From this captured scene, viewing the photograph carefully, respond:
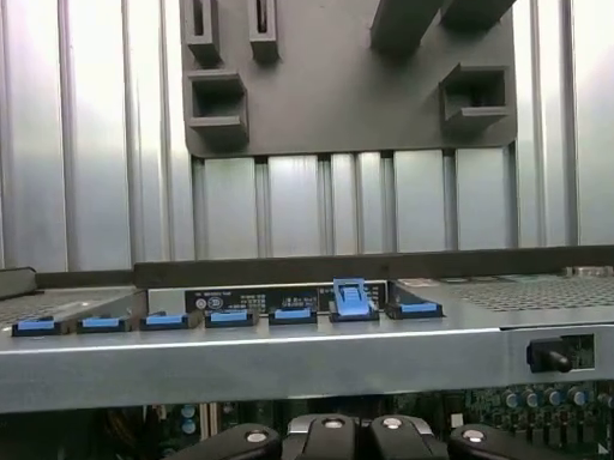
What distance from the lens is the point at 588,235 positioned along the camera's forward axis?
0.977 ft

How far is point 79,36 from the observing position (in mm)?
305

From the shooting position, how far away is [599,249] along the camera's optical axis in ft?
0.92

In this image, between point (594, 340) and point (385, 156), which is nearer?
point (594, 340)

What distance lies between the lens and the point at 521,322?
0.14 m

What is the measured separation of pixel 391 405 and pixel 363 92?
193 mm

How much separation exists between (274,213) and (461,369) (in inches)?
7.42

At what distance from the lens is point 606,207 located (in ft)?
0.98

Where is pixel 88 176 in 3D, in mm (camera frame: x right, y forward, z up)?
(-137, 302, 33)

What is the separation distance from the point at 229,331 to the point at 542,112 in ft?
0.85

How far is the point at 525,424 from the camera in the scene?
276mm

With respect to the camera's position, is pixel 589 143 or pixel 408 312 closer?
pixel 408 312

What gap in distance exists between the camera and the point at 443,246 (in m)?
0.30

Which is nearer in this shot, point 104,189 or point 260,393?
point 260,393

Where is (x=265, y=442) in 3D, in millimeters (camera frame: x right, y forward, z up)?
(-9, 98, -44)

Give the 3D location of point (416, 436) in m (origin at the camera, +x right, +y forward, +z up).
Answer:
(0.024, 0.102, -0.046)

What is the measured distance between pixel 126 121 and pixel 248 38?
0.305ft

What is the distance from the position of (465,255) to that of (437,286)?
0.181ft

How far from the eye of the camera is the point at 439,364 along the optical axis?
12.9 centimetres

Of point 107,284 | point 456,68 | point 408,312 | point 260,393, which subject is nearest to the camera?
point 260,393

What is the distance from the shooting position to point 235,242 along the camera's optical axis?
0.981 ft

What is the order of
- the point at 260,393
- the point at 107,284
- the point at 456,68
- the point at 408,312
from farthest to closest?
1. the point at 107,284
2. the point at 456,68
3. the point at 408,312
4. the point at 260,393

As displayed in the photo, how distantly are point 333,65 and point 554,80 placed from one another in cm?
14.5
